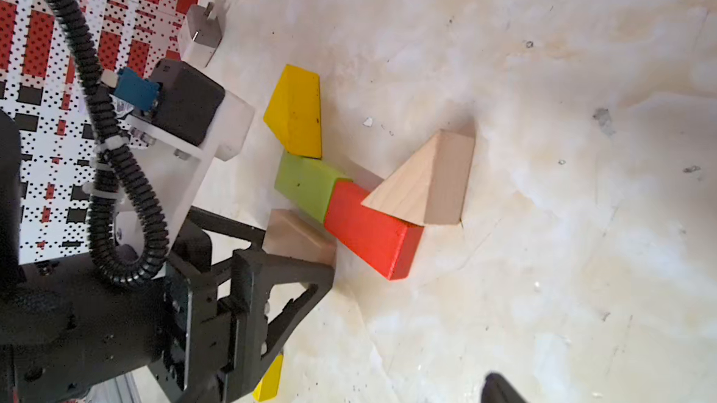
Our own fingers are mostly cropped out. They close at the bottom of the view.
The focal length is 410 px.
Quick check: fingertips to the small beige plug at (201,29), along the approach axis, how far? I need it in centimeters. 35.1
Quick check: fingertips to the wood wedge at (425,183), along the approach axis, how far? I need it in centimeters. 9.7
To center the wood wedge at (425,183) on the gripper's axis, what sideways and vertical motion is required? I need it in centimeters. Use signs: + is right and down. (3.6, -0.2)
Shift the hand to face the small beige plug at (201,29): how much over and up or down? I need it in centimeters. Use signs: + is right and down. (-14.0, -2.2)
